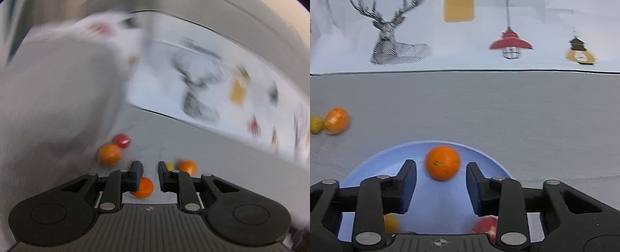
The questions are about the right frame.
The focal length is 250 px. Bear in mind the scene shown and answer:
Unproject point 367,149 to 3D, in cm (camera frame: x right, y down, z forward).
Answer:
(-12.9, 3.3, 31.1)

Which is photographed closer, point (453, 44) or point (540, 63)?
point (540, 63)

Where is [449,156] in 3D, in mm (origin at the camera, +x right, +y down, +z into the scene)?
(-16, 33, 262)

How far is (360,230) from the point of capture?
6.1 centimetres

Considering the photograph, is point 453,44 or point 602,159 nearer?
point 602,159

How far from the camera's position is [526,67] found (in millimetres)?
409

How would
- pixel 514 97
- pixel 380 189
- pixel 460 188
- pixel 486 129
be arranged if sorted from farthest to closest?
pixel 514 97
pixel 486 129
pixel 460 188
pixel 380 189

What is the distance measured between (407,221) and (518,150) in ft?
0.505

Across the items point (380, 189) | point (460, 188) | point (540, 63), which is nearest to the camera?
point (380, 189)

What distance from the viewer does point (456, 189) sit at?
26.1cm

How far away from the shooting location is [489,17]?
0.456 m

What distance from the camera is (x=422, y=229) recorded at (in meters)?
0.233

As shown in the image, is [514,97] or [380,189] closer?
[380,189]

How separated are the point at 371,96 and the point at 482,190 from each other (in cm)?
33.5

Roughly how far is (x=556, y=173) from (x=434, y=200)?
0.460ft

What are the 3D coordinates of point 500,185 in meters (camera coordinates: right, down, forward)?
(0.015, 0.025, 0.102)

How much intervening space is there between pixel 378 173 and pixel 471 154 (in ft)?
0.356

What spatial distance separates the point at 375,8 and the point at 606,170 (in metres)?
0.539

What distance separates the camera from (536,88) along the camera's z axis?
0.373 m

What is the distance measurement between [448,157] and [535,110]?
152 mm

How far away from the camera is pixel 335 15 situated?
49.0cm

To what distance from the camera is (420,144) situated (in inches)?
11.09

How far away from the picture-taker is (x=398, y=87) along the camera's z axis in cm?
39.8
